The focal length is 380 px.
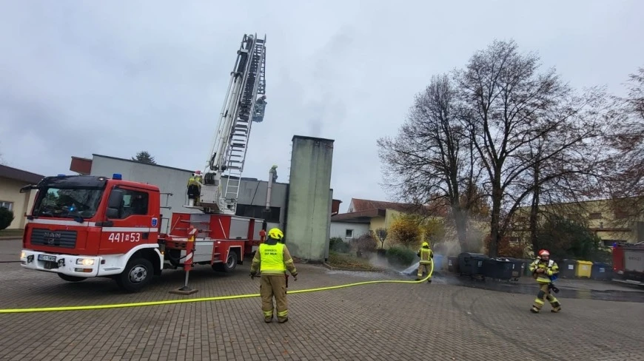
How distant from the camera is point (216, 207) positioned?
1203cm

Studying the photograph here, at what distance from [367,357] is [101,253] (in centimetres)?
556

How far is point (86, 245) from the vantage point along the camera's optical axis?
719cm

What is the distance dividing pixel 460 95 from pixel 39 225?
19.8m

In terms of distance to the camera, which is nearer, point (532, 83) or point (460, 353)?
point (460, 353)

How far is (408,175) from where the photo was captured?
21594 millimetres

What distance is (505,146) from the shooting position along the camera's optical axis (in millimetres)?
20125

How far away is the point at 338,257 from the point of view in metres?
21.3

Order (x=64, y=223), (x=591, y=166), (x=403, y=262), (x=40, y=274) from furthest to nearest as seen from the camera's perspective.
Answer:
(x=403, y=262) → (x=591, y=166) → (x=40, y=274) → (x=64, y=223)

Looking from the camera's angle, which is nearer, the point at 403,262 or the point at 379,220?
the point at 403,262

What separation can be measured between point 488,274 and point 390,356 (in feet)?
45.7

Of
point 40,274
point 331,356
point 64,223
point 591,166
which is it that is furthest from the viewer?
point 591,166

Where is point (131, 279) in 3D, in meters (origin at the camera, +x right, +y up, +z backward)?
(-4.15, -2.17, -8.17)

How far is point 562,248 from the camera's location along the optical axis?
2361 cm

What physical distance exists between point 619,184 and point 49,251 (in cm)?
2125

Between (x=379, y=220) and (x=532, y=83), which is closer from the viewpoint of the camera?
(x=532, y=83)

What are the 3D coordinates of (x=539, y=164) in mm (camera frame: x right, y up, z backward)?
(11072, 811, -19141)

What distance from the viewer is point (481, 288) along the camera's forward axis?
14.5 m

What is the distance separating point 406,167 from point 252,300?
15199 mm

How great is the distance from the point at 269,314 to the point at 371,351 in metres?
1.90

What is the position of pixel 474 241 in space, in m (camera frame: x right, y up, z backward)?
(9.42, -3.78, -23.25)

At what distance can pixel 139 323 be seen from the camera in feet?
19.5

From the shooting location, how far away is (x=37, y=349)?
465 cm
